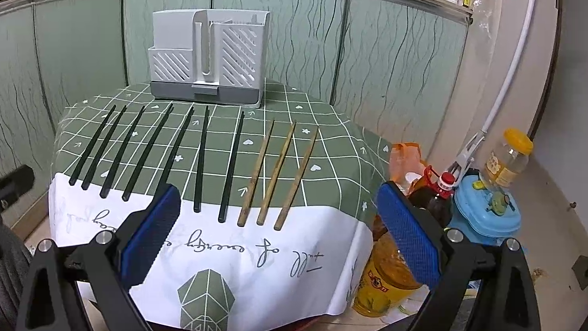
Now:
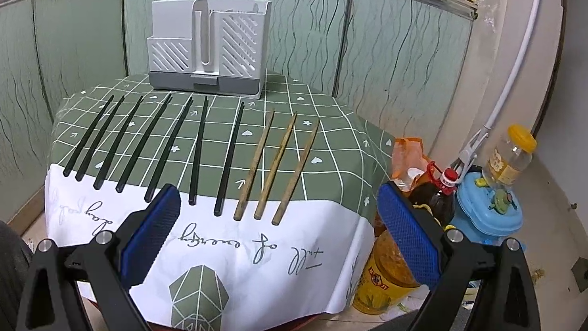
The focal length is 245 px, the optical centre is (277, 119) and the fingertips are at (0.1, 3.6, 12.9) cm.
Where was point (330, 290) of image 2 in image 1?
[330, 292]
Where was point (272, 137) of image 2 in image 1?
[272, 146]
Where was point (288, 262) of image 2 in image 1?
[290, 265]
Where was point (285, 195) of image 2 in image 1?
[285, 201]
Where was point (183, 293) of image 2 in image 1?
[191, 296]
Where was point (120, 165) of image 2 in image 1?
[125, 174]
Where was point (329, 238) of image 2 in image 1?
[329, 242]
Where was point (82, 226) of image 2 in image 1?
[89, 233]
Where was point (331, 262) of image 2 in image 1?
[331, 265]
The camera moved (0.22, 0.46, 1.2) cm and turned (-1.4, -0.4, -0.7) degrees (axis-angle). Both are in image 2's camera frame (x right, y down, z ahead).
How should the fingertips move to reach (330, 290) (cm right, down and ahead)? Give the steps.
Match in image 1: (330, 292)
Lens distortion: too large to triangulate
Depth ≈ 25.1 cm
Right of the camera ≈ 6.7 cm
Down from the camera ≈ 21.8 cm
From the fingertips = (right, down, depth) − fingertips = (6.7, 21.8, 25.1) − (0.1, 3.6, 12.9) = (6.6, 18.2, 12.2) cm
Would the fingertips close on that exact spot? no
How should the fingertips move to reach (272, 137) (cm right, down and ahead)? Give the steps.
Match in image 1: (272, 146)
Lens distortion: small
Without the rotation = (272, 146) rotated by (1.4, 0.4, 0.7) degrees = (273, 140)
Disparity in y = 140 − 137 = 3 px, too small to triangulate
Depth ≈ 36.2 cm
Right of the camera = (x − centre x) × depth ÷ focal length = (272 − 277) × 36.2 ÷ 245 = -0.7 cm
Down from the camera = (y − centre y) × depth ÷ focal length = (137 − 119) × 36.2 ÷ 245 = 2.7 cm
From the fingertips = (right, down, depth) − fingertips = (-0.7, 2.7, 36.2) − (0.1, 3.6, 12.9) = (-0.8, -0.9, 23.3) cm
Would the fingertips close on that exact spot? no
